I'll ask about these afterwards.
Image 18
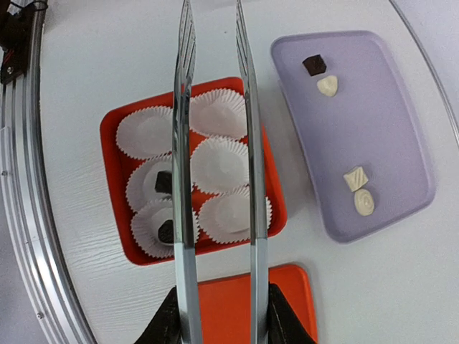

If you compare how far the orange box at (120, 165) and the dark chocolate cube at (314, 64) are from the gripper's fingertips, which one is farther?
dark chocolate cube
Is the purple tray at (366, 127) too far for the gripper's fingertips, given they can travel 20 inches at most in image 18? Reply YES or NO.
NO
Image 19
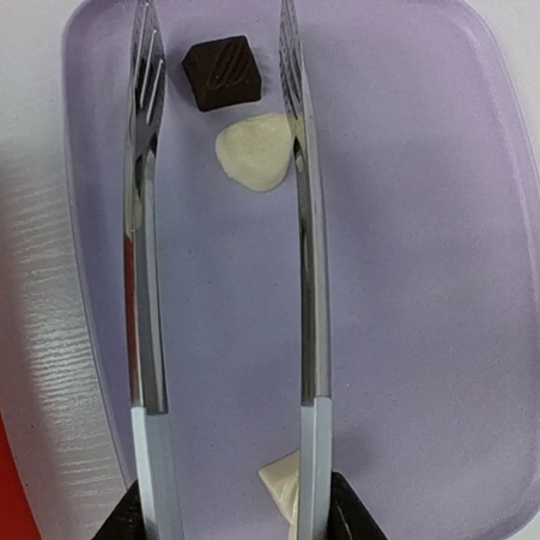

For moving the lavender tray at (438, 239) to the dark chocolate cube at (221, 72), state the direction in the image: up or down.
up
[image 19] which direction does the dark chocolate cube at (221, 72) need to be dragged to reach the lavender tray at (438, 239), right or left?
right
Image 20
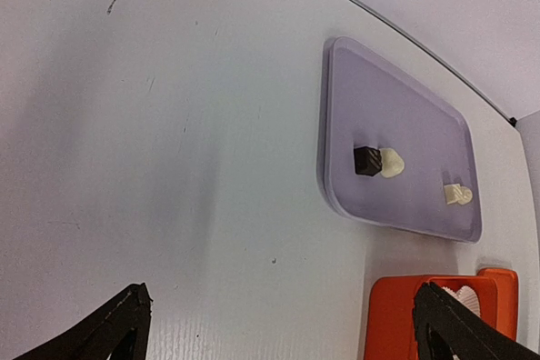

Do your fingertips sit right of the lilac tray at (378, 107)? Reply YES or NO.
NO
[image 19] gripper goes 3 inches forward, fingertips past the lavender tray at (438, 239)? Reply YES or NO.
NO
